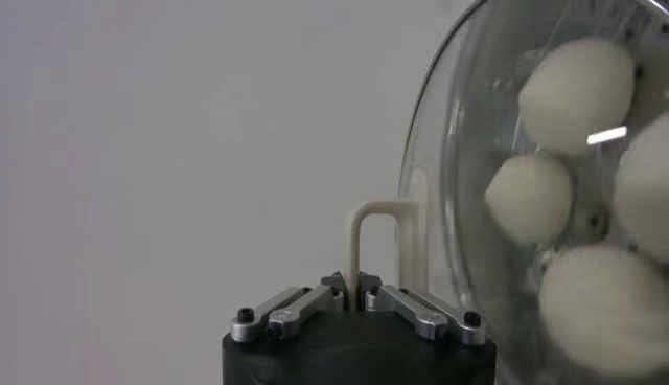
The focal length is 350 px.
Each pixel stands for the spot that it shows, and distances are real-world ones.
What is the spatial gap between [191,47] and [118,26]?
0.124 metres

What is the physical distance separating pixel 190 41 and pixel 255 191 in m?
0.252

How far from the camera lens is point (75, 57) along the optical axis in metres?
0.530

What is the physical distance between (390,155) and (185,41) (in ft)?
1.180

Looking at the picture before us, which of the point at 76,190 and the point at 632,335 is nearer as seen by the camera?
the point at 632,335

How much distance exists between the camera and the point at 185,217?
1.693ft

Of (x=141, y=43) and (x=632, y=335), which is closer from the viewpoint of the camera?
(x=632, y=335)

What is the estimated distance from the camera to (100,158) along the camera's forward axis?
522 millimetres

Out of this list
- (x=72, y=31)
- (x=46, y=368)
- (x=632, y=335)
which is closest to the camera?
(x=632, y=335)

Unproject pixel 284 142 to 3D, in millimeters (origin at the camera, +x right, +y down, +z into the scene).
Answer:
(-78, -77, 522)

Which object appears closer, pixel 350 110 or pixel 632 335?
pixel 632 335

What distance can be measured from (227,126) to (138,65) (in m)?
0.172

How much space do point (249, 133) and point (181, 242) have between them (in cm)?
19.2

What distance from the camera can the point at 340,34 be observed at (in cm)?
52.7

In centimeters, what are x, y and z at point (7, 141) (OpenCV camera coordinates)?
(-50.4, -8.0, 52.3)

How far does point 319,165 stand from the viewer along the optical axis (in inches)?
20.47

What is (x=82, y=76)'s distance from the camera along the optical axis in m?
0.529

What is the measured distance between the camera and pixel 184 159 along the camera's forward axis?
52.3cm

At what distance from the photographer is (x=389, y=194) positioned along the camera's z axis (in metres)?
0.519

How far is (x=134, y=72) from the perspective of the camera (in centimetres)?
52.8

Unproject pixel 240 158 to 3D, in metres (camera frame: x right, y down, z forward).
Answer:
(-0.144, -0.054, 0.521)

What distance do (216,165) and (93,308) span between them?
10.82 inches

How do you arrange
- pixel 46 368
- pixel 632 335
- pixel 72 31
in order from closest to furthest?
pixel 632 335 < pixel 46 368 < pixel 72 31
